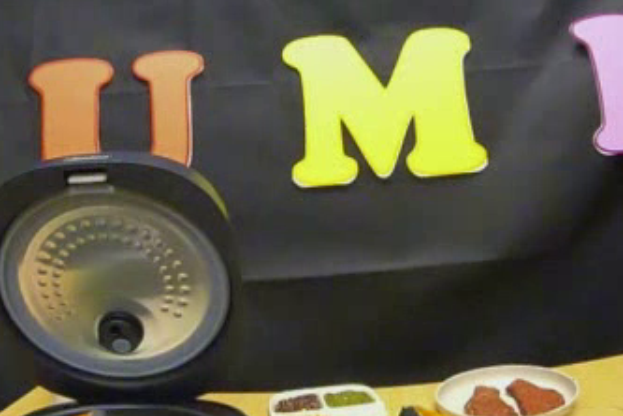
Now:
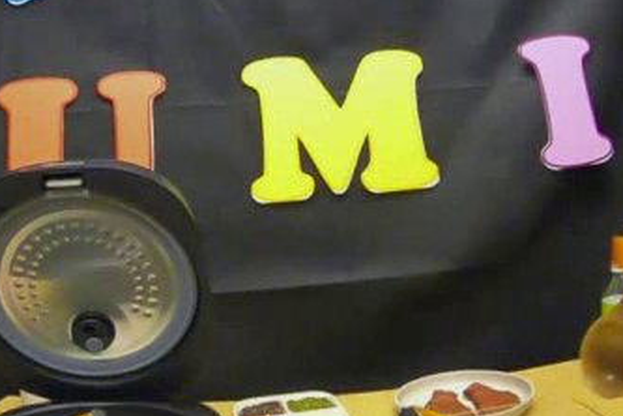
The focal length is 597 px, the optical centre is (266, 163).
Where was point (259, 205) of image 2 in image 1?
[300, 189]
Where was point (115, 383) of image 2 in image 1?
[141, 384]
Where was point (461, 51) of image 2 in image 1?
[510, 29]
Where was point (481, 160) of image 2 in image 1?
[531, 143]
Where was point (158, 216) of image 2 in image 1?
[186, 212]
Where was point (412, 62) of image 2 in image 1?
[459, 41]
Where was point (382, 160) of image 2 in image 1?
[428, 143]
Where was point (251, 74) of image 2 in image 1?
[292, 53]
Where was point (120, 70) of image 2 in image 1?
[156, 50]
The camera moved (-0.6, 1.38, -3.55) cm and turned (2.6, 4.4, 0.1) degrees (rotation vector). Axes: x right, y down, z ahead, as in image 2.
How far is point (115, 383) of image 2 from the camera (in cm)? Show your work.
Same point in image 1: (141, 384)
Lens distortion: too large to triangulate
Estimated depth ~ 49.1 cm
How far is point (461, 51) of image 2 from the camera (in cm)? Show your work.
Same point in image 1: (510, 29)
Lens distortion: too large to triangulate
Estimated depth ~ 106.7 cm
